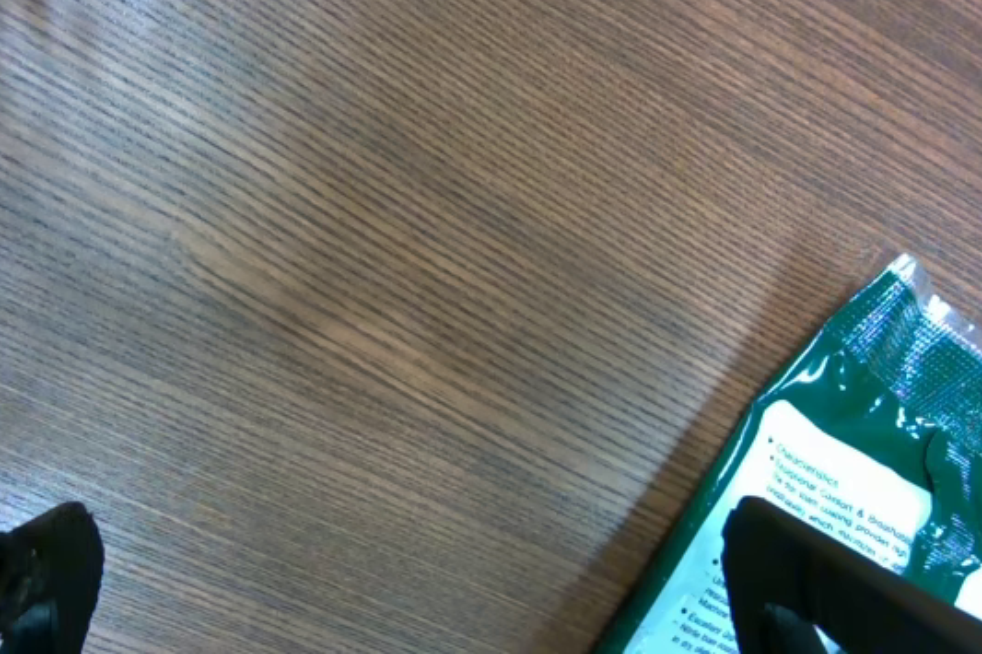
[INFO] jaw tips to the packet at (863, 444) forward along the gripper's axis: 6.6cm
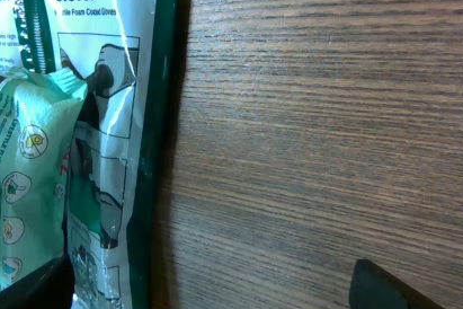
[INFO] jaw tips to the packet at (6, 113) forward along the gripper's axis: 5.9cm
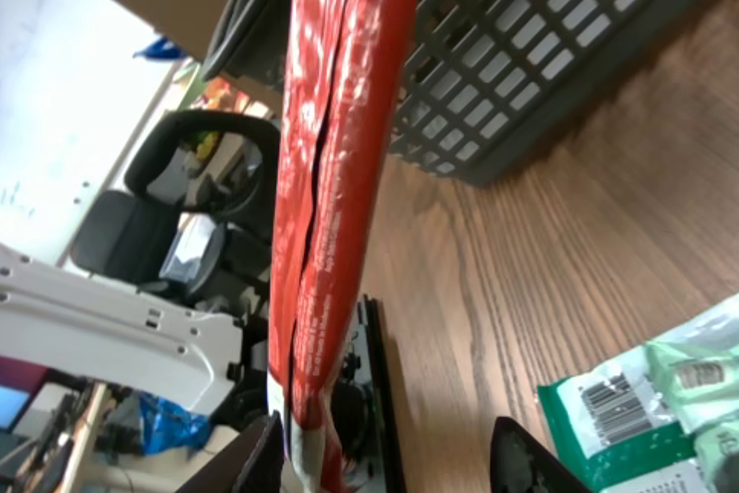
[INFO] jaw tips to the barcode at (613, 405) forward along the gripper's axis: 16.4cm
